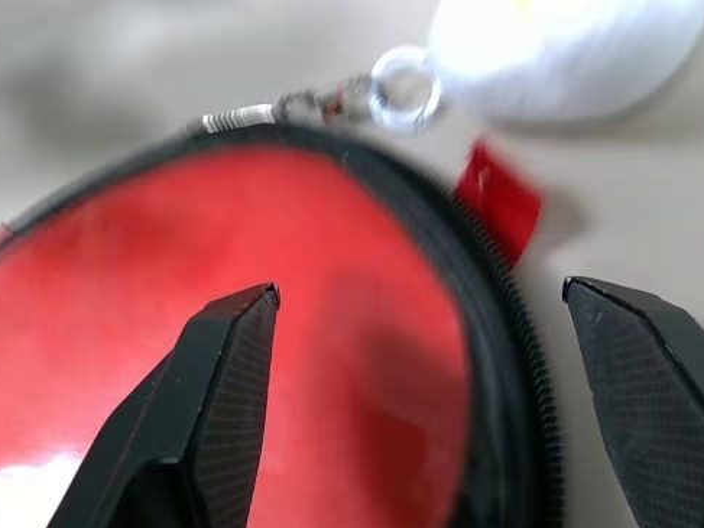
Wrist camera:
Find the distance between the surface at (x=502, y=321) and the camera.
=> 0.112 meters
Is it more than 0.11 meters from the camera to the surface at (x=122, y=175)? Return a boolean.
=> true
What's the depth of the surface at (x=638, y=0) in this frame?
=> 0.115 meters
